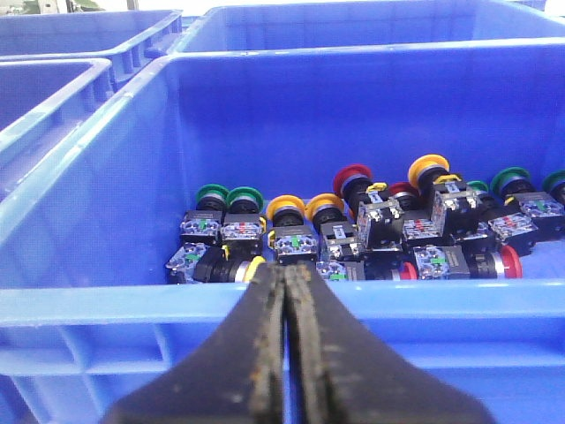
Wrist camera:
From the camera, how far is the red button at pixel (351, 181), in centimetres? Approximately 39 cm.
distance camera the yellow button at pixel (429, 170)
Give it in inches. Approximately 16 in.
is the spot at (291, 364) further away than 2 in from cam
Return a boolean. True
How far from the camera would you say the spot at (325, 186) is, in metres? Approximately 0.46 m.
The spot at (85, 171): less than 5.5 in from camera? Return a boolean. False
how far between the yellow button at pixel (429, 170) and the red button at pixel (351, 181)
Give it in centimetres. Approximately 7 cm.
